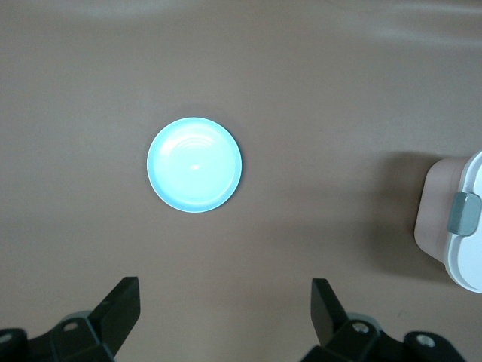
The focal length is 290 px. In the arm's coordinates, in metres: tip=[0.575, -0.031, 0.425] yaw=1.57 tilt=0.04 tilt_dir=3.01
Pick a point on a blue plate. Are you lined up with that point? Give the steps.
Blue plate: pixel (194, 154)
Spot straight below the gripper: (237, 204)
Gap right in the image ≈ -0.083 m
Gap up in the image ≈ 0.102 m
Image right, in the arm's axes = (cos(yaw), sin(yaw)) = (cos(1.57), sin(1.57)) = (0.001, 1.000)
Image up, in the arm's axes = (-sin(yaw), cos(yaw)) = (-1.000, 0.001)
Move = gap right * image right + gap up * image up = -0.083 * (0.001, 1.000) + 0.102 * (-1.000, 0.001) = (-0.102, -0.083) m
New position = tip + move = (0.575, -0.031) + (-0.102, -0.083) = (0.473, -0.114) m
Distance to move = sqrt((-0.102)^2 + (-0.083)^2) = 0.132 m
Lined up (within 0.02 m)? 0.132 >= 0.02, so no
